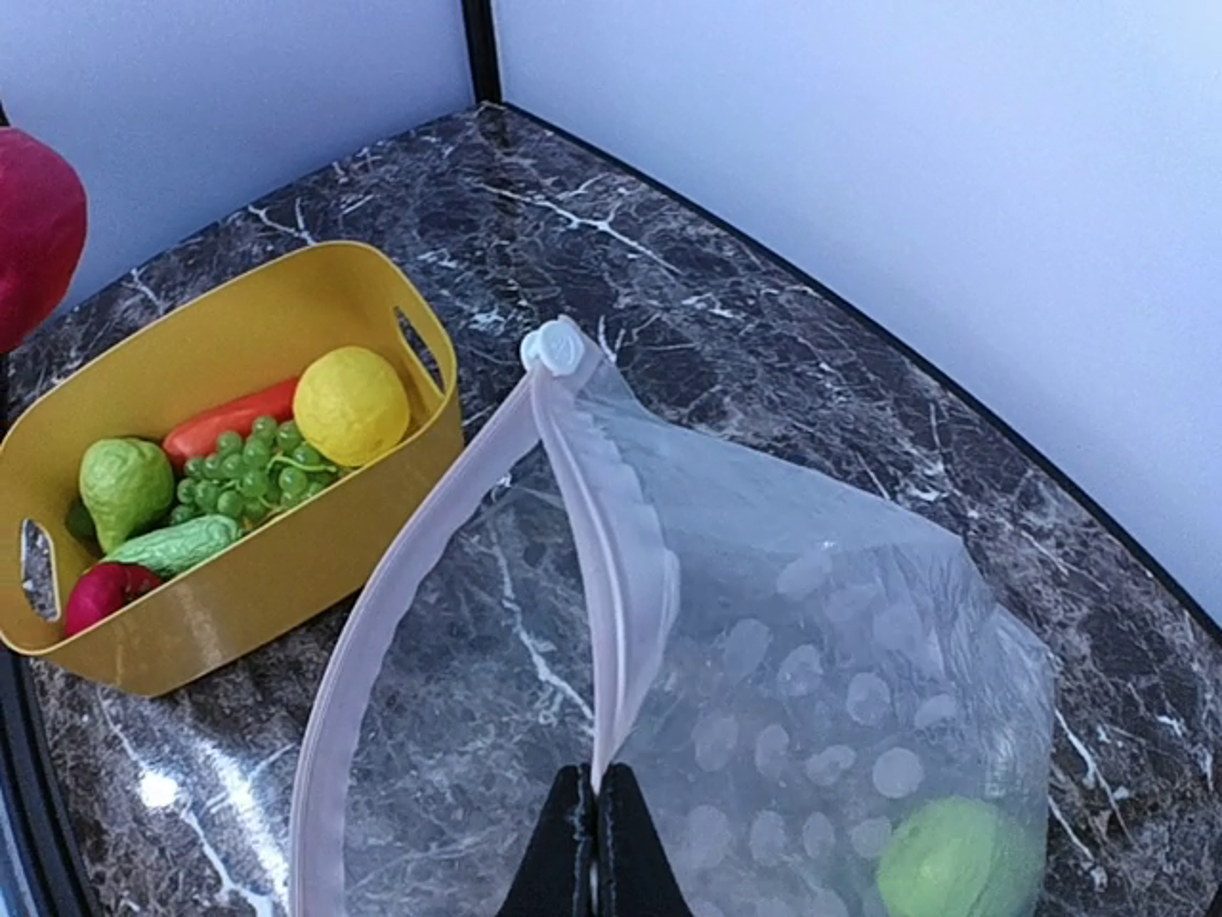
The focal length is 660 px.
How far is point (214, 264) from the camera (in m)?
0.60
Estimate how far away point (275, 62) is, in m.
0.62
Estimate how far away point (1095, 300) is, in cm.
35.1
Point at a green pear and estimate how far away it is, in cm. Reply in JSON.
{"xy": [125, 472], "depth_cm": 35.1}
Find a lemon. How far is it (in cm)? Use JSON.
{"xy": [350, 402], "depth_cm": 39.6}
